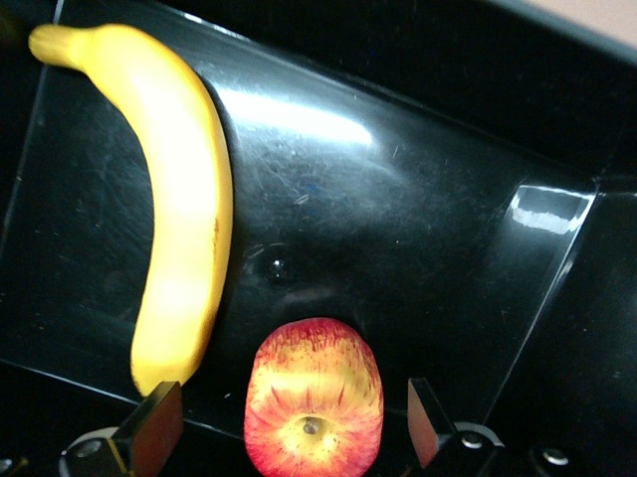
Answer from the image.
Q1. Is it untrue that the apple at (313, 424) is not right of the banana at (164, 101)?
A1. yes

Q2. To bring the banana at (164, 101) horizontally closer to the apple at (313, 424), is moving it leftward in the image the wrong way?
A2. yes

